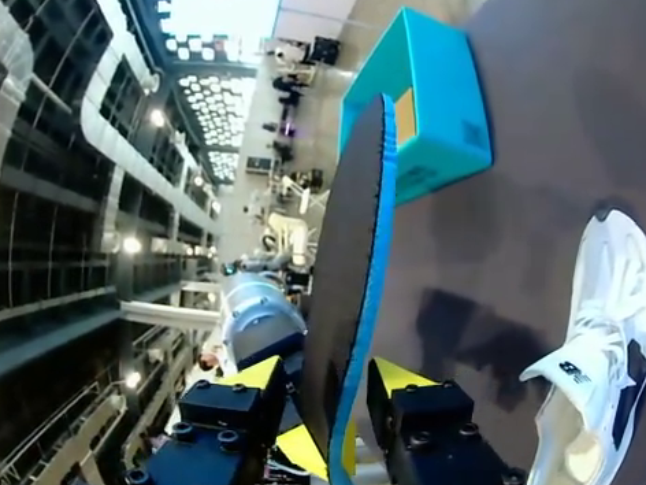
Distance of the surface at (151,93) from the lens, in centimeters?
550.5 cm.

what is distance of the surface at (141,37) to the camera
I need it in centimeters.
398.2 cm.

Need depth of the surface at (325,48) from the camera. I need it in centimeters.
493.0 cm.

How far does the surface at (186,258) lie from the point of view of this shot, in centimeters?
719.6 cm.

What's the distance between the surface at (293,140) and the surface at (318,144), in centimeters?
190.5 cm.

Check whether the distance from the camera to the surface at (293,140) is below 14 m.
Yes.

